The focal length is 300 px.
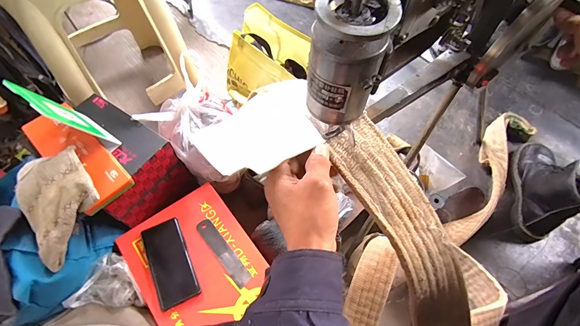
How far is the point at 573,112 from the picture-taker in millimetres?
908

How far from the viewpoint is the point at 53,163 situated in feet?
1.572

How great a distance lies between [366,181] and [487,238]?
0.597m

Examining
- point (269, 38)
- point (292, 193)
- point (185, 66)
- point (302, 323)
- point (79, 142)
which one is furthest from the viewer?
point (269, 38)

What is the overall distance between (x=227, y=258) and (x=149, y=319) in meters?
0.174

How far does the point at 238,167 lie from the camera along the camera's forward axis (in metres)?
0.311

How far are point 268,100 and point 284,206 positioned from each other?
17.0cm

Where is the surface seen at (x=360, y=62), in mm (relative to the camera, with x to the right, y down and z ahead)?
(52, -74, 219)

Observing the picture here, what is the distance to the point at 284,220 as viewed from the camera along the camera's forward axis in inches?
11.30

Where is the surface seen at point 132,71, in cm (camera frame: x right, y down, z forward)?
(-49.2, -28.4, 92.7)

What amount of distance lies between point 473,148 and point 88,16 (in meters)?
1.319

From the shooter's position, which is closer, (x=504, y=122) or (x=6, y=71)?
(x=6, y=71)

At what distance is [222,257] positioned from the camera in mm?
596

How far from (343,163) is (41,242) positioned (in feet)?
1.604

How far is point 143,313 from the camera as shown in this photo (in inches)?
21.86

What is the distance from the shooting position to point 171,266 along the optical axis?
28.54 inches

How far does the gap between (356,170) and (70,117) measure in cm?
48.3

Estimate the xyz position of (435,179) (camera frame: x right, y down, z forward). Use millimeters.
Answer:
(372, 41, 760)

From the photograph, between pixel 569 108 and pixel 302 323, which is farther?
pixel 569 108

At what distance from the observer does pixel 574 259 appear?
70.0 cm

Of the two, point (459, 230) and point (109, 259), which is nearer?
point (109, 259)

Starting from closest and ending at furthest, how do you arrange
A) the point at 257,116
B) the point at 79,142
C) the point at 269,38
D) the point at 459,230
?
the point at 257,116 < the point at 79,142 < the point at 459,230 < the point at 269,38

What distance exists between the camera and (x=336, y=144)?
1.136ft
